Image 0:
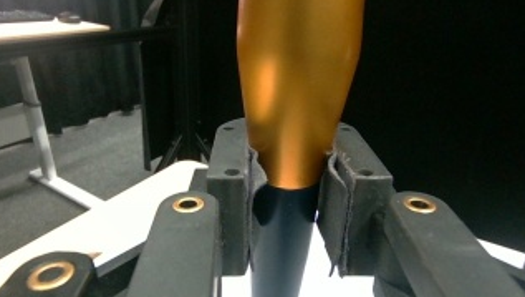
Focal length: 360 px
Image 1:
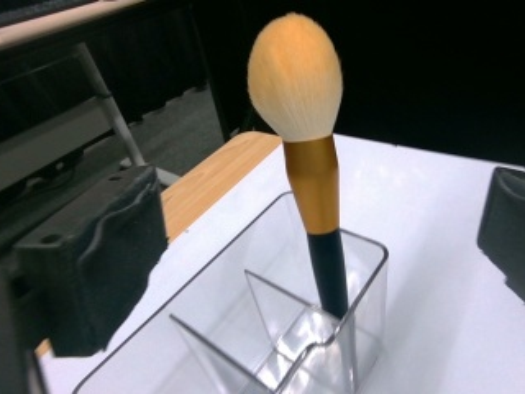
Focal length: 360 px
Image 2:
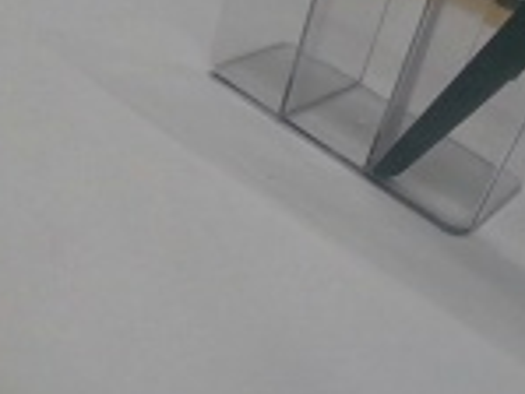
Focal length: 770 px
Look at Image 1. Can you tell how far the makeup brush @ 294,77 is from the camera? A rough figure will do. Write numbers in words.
Fourteen centimetres.
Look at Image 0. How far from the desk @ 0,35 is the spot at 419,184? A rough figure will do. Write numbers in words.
One hundred twenty-six centimetres.
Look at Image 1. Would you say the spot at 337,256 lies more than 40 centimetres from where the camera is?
No.
